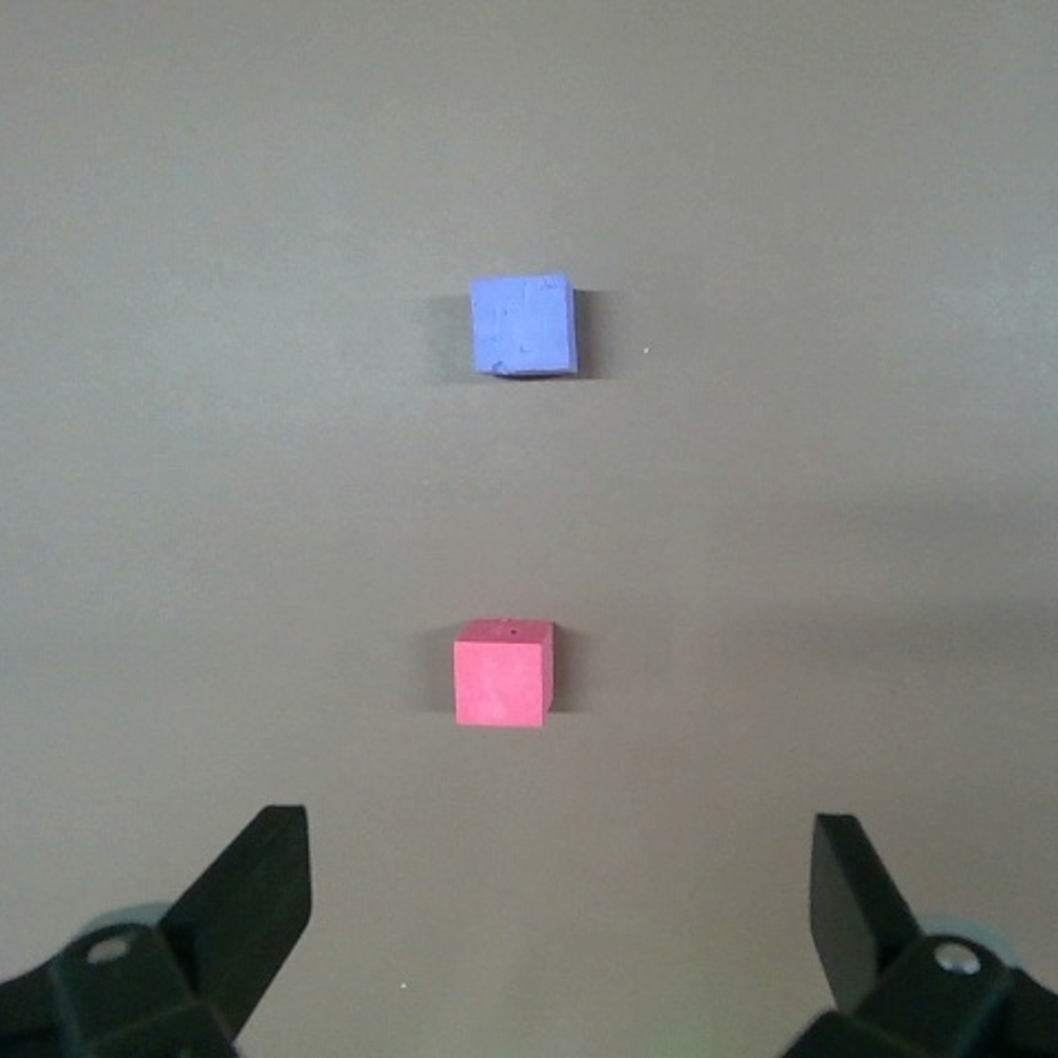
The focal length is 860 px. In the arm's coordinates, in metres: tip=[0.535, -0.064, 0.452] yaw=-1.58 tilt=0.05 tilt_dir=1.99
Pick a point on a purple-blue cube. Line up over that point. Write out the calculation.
Purple-blue cube: at (523, 314)
Going straight down, the gripper lands at: (629, 556)
Gap right in the image: about -0.064 m
Gap up in the image: about 0.163 m
Image right, in the arm's axes = (cos(yaw), sin(yaw)) = (cos(-1.58), sin(-1.58)) = (-0.009, -1.000)
Image up, in the arm's axes = (-sin(yaw), cos(yaw)) = (1.000, -0.009)
Move = gap right * image right + gap up * image up = -0.064 * (-0.009, -1.000) + 0.163 * (1.000, -0.009) = (0.164, 0.063) m
Target = tip + move = (0.535, -0.064) + (0.164, 0.063) = (0.699, -0.001) m
Length of the move = sqrt(0.164^2 + 0.063^2) = 0.176 m
Lined up before moving (within 0.02 m)? 0.176 >= 0.02, so no
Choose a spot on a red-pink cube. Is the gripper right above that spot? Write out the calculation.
Red-pink cube: at (503, 662)
Going straight down, the gripper lands at: (629, 556)
Gap right in the image: about -0.084 m
Gap up in the image: about -0.065 m
Image right, in the arm's axes = (cos(yaw), sin(yaw)) = (cos(-1.58), sin(-1.58)) = (-0.009, -1.000)
Image up, in the arm's axes = (-sin(yaw), cos(yaw)) = (1.000, -0.009)
Move = gap right * image right + gap up * image up = -0.084 * (-0.009, -1.000) + (-0.065) * (1.000, -0.009) = (-0.064, 0.085) m
Target = tip + move = (0.535, -0.064) + (-0.064, 0.085) = (0.471, 0.021) m
Length of the move = sqrt((-0.064)^2 + 0.085^2) = 0.106 m
Lined up (within 0.02 m)? 0.106 >= 0.02, so no
